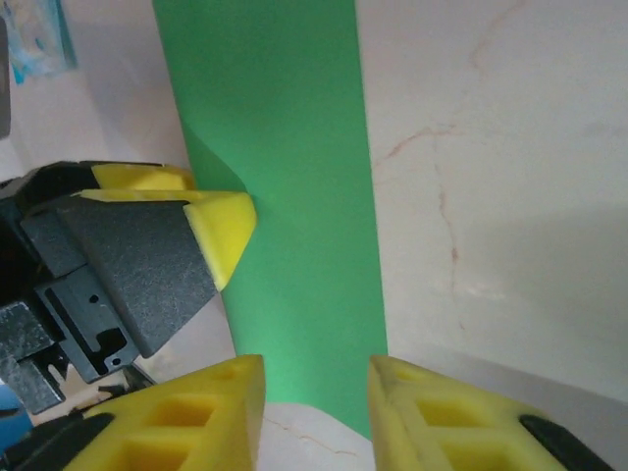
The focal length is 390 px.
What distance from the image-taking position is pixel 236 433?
0.215ft

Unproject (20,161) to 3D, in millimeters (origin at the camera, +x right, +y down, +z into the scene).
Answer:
(-460, -117, 601)

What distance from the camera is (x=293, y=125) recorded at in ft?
0.46

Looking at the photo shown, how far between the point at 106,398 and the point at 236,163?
41.8 centimetres

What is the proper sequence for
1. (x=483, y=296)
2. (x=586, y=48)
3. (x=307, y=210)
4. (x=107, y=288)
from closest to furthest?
1. (x=586, y=48)
2. (x=483, y=296)
3. (x=107, y=288)
4. (x=307, y=210)

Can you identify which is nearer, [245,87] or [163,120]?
[245,87]

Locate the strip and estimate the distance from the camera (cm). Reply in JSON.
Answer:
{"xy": [285, 146], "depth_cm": 14.7}

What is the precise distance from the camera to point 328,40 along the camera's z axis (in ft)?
0.39

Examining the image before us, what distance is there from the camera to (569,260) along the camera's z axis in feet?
0.29

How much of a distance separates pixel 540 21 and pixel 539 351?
0.259 ft

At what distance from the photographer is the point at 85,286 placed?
5.04 inches

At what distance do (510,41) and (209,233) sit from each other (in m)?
0.11

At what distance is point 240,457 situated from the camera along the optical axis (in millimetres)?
69

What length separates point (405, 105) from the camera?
0.11 m

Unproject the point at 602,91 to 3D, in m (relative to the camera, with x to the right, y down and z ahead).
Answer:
(0.057, -0.028, 0.075)

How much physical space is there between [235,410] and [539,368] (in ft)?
0.27

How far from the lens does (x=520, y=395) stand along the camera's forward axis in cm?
10.8

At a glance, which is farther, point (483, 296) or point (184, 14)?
point (184, 14)
